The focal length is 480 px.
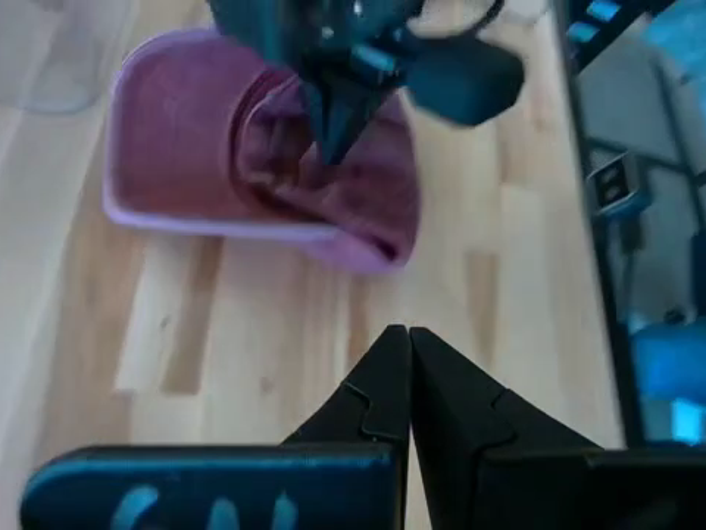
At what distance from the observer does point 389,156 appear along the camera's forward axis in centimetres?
33.1

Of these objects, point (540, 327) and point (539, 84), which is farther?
point (539, 84)

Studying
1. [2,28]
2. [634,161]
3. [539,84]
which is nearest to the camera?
[2,28]

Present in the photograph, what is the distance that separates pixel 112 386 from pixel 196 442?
5.6 cm

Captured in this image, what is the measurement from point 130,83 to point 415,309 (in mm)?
242

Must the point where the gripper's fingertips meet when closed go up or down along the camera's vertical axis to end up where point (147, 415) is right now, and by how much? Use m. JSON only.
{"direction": "down", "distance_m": 0.065}

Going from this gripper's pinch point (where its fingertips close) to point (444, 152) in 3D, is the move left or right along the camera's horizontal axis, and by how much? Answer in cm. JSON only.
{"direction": "right", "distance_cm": 6.6}

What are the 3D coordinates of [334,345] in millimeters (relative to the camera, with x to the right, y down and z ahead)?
(-12, 54, 321)

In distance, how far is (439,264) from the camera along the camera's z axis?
0.37 metres

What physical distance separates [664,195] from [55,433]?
2.34 meters

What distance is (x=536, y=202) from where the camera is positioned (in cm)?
43.0

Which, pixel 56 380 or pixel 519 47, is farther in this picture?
pixel 519 47

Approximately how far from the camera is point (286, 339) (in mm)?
312

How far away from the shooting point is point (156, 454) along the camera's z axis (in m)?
0.04

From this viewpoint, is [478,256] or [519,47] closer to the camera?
[478,256]

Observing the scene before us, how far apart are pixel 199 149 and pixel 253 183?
0.139ft

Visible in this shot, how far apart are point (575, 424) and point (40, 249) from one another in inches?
15.25

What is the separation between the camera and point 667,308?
174.8 cm

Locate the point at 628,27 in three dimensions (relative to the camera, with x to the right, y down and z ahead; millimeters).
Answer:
(444, -383, 744)

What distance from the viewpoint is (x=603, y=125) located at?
6.678 feet

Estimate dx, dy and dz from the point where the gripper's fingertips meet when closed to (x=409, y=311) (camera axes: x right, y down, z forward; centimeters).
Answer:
(2.7, 1.4, 24.0)

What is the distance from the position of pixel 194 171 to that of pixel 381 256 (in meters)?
0.14

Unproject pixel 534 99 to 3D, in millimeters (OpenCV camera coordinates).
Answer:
(188, -171, 483)

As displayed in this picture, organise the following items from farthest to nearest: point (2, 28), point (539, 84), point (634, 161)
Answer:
point (539, 84) > point (634, 161) > point (2, 28)

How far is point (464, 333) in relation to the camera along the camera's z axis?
357 mm

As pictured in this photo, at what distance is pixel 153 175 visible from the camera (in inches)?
12.09

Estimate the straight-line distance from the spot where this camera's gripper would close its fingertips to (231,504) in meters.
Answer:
0.08
